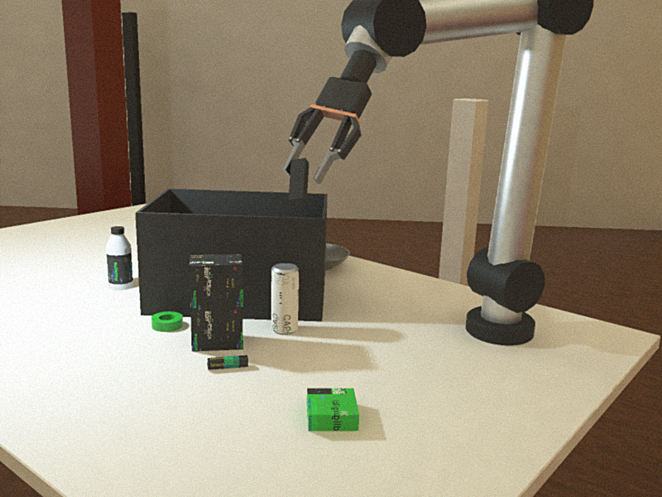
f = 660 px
Question: Estimate the camera's range to the box at (216, 302).
Answer: 1.20 meters

Question: What is the depth value of the battery at (227, 362)?
Answer: 1.14 meters

Question: depth of the surface at (648, 417)
Answer: 2.23 meters

Question: The surface at (561, 416) vs the surface at (293, 265), which is nearer the lens?
Answer: the surface at (561, 416)

Question: The block at (299, 181) is less than 0.6 meters from camera, true? True or false?
Answer: false

Question: For this image, determine the depth of the surface at (120, 282).
Answer: 1.51 meters

Question: Does the surface at (476, 316) fall at a range of less than 0.8 meters from the camera? True or false?
Answer: false

Question: Checking: how far is the surface at (123, 258) from my camera right now?
Answer: 1.50 meters

